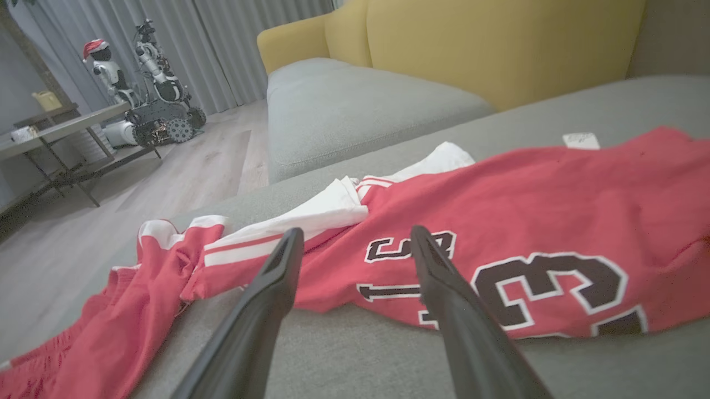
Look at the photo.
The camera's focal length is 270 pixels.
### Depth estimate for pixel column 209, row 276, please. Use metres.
Along the camera's viewing axis, pixel column 209, row 276 is 0.188 m out.

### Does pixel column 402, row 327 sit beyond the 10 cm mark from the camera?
yes

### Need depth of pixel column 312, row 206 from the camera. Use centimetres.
The distance from the camera to pixel column 312, row 206 is 25.4 cm.

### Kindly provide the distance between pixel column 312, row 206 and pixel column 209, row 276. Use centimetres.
Straight-line distance, pixel column 312, row 206 to pixel column 209, row 276: 10.4 cm.

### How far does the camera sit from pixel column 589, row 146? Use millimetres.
Pixel column 589, row 146 sits 254 mm from the camera.

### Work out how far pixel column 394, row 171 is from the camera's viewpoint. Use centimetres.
The camera is separated from pixel column 394, row 171 by 34.7 cm.

